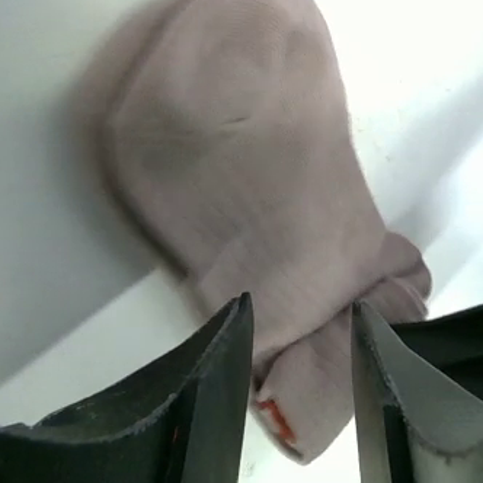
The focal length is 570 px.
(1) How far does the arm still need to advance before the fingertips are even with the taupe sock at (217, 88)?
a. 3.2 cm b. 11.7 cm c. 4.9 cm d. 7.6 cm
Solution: c. 4.9 cm
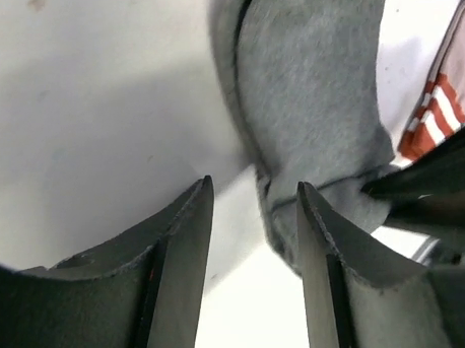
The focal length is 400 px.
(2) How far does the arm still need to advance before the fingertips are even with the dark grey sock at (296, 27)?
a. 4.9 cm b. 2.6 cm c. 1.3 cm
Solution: a. 4.9 cm
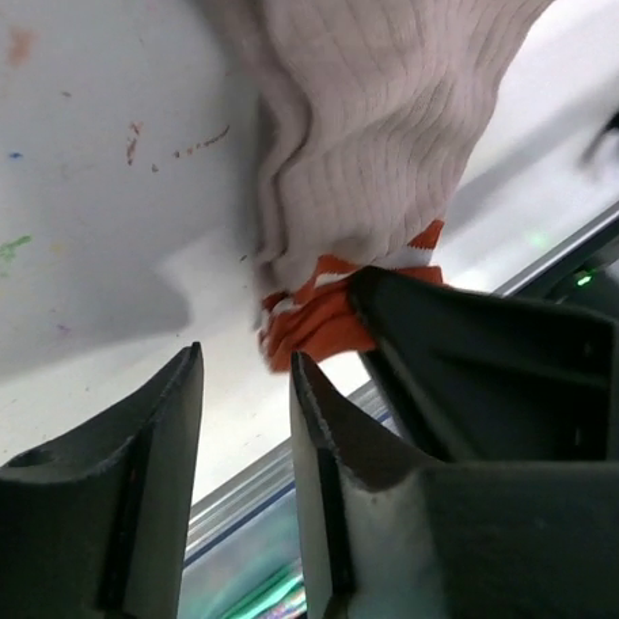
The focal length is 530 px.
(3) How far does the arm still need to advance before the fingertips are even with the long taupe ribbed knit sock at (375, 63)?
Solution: 2.5 cm
